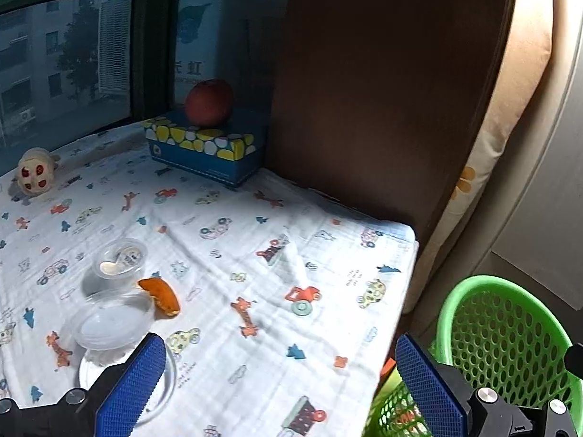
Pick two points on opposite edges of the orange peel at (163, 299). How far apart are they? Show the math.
Real size ~ 4.9 cm
Endpoints: (148, 277), (176, 316)
Size in pixels = sqrt((176 - 148)**2 + (316 - 277)**2) = 48 px
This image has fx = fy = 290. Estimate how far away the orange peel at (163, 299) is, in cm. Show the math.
Distance from the camera = focal length * real size / size in pixels = 290 * 4.9 / 48 = 29.6 cm
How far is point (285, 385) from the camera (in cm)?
24.4
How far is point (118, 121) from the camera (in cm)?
65.4
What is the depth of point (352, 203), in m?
0.46
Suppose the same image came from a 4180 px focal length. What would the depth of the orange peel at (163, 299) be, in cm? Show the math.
Distance from the camera = focal length * real size / size in pixels = 4180 * 4.9 / 48 = 426.7 cm
